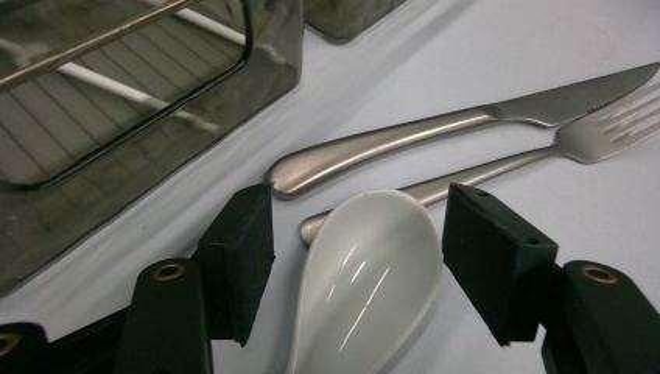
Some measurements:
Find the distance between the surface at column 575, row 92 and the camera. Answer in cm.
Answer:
17.8
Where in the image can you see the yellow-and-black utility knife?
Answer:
no yellow-and-black utility knife visible
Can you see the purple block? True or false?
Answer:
false
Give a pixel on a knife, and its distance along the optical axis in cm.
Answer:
column 435, row 130, 15.7 centimeters
